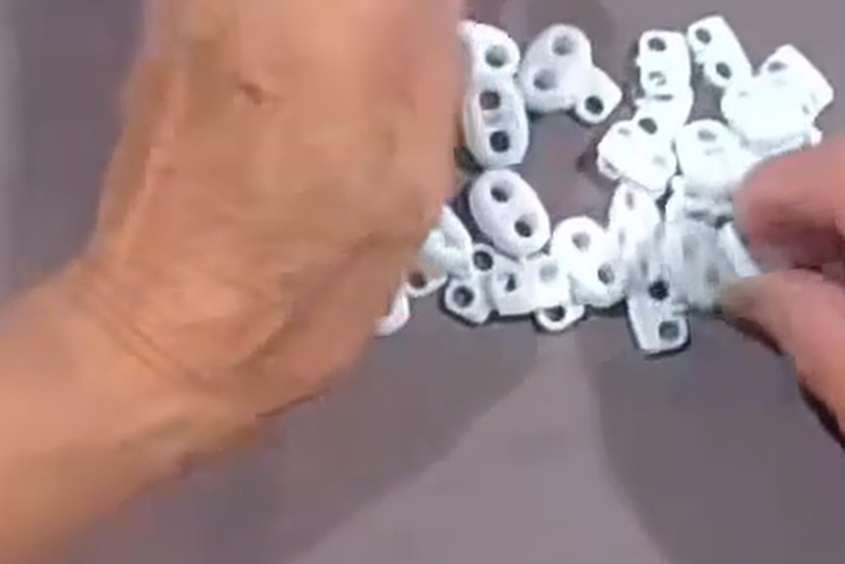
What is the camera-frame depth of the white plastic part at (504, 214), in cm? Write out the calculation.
Opposite edges: (484, 171), (531, 256)
Real span parallel to the image plane ≈ 2.3 cm
Span in the image = √((531 - 484)² + (256 - 171)²) = 97 px
Focal length ≈ 1220 px
Distance = focal length · real span / span in the image = 1220 · 2.3 / 97 = 28.9 cm
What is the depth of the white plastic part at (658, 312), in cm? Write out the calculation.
Opposite edges: (658, 278), (658, 356)
Real span parallel to the image plane ≈ 1.8 cm
Span in the image = 356 - 278 = 78 px
Distance = focal length · real span / span in the image = 1220 · 1.8 / 78 = 28.2 cm
